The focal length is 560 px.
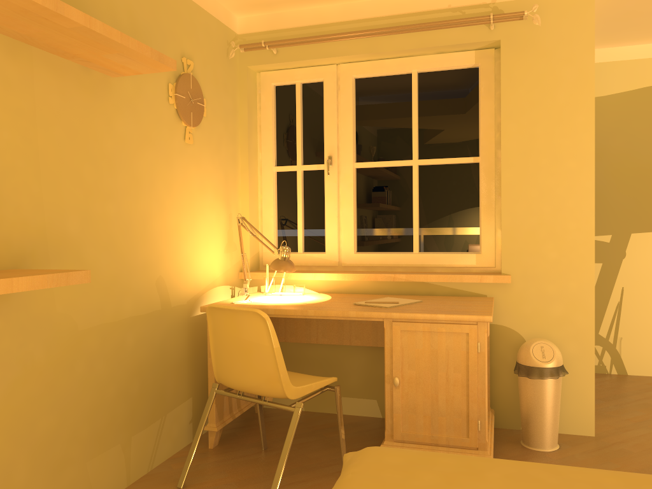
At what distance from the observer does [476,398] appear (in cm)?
244

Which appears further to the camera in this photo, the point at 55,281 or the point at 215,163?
the point at 215,163

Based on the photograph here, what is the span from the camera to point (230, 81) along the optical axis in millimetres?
3362

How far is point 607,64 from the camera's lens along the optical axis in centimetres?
414

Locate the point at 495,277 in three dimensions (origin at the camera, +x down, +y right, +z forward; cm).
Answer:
(18, 91, 302)

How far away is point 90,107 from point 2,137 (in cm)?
45

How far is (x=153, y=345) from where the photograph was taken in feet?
8.57

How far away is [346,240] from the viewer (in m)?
3.44

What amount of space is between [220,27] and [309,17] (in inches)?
20.5

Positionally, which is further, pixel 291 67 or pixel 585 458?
pixel 291 67

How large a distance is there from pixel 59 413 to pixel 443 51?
2643mm

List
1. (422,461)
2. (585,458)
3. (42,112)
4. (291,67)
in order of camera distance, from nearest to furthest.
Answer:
(422,461) → (42,112) → (585,458) → (291,67)

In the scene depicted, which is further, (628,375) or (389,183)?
(628,375)

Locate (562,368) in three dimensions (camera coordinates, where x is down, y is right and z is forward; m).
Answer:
(0.61, 1.15, 2.76)

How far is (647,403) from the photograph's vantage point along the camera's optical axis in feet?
11.4

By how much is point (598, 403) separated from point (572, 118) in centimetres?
177

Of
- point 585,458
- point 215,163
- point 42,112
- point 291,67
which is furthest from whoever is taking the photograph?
point 291,67

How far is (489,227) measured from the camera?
319 cm

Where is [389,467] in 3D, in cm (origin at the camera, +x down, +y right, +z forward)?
(62, 18, 158)

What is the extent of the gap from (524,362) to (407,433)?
71 centimetres

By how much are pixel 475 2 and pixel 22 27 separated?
2.27 metres

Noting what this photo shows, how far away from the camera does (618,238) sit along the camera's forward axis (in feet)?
13.6

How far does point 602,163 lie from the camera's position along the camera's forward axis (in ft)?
13.7
